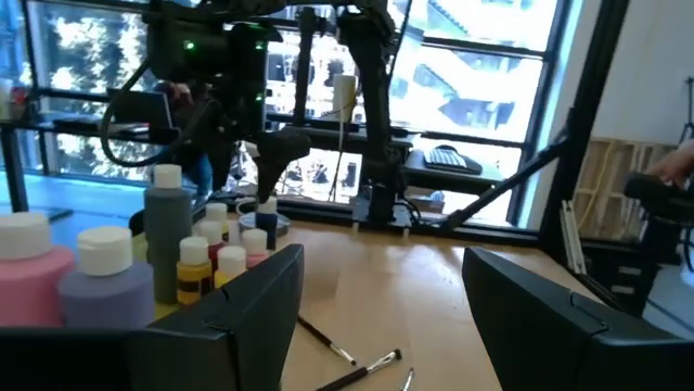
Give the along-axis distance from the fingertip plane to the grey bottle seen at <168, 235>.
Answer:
It's 259 millimeters.
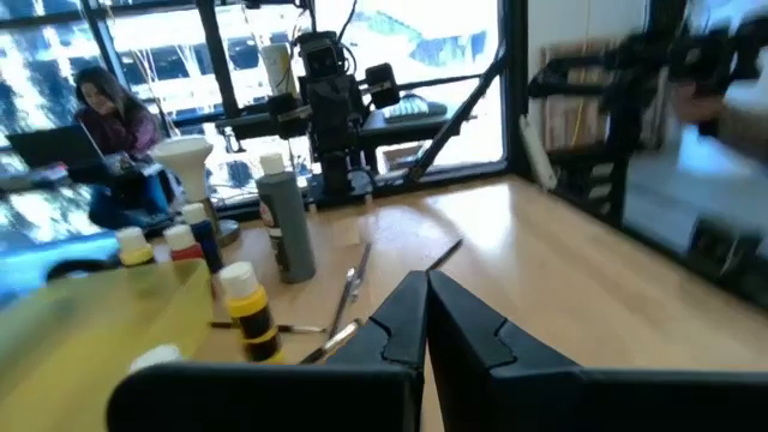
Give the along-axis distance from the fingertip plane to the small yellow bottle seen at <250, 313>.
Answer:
It's 185 millimeters.
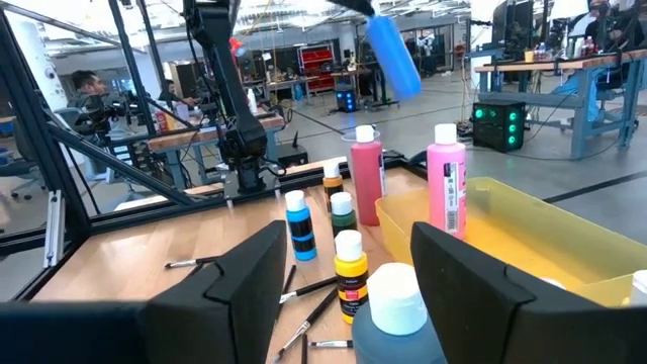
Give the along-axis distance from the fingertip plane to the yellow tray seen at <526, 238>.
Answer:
It's 285 millimeters.
